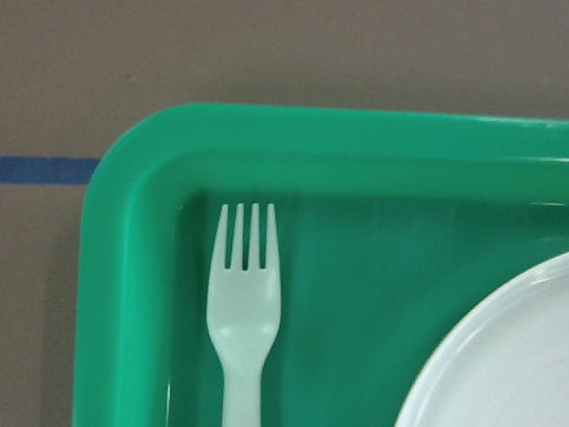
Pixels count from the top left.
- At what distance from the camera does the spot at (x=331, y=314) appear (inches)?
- 7.7 inches
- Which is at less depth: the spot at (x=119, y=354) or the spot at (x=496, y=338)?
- the spot at (x=119, y=354)
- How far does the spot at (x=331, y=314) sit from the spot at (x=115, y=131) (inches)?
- 4.1 inches
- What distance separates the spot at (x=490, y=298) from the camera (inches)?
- 7.3 inches
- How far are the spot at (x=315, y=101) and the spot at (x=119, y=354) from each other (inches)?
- 4.4 inches
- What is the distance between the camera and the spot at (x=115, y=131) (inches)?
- 7.9 inches
